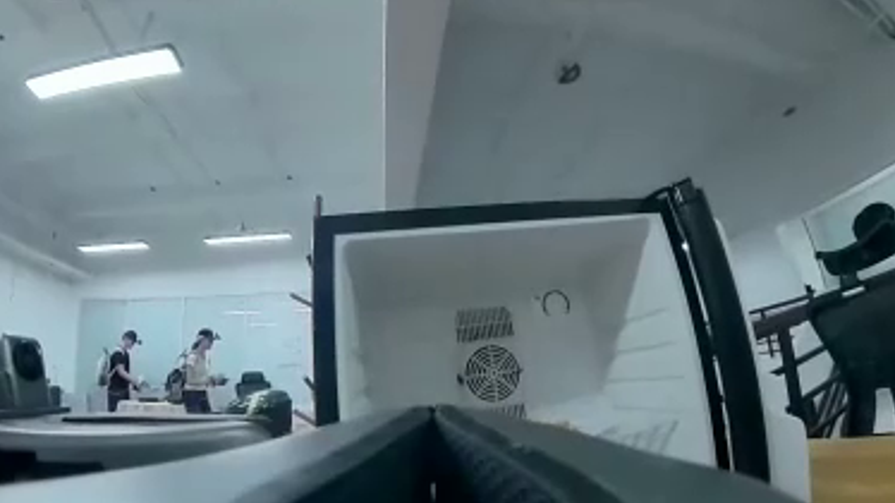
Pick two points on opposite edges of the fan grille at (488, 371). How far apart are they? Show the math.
Actual size ≈ 8.5 cm
Edges: (471, 354), (512, 395)
Apparent size = √((512 − 471)² + (395 − 354)²) = 58 px
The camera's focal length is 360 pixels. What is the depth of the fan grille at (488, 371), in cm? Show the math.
Depth = focal length × actual size / apparent size = 360 × 8.5 / 58 = 52.8 cm
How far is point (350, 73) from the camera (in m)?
2.867
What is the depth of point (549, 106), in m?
3.189
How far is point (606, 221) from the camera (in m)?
0.383
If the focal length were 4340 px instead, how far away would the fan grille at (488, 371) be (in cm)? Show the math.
Depth = focal length × actual size / apparent size = 4340 × 8.5 / 58 = 636.0 cm
